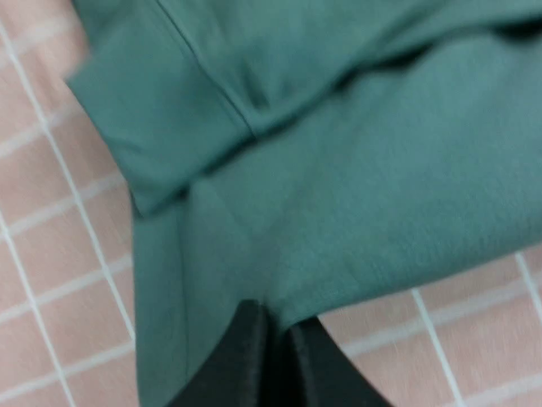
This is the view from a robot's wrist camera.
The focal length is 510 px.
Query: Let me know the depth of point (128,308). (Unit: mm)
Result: 262 millimetres
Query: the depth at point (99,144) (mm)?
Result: 258 millimetres
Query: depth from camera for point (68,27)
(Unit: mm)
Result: 254 millimetres
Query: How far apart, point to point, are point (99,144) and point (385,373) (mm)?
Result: 180 millimetres
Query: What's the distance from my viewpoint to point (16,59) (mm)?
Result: 262 millimetres
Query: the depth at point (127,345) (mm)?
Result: 264 millimetres
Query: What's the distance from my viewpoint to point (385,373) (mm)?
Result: 242 millimetres
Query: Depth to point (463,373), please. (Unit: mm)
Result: 235 millimetres
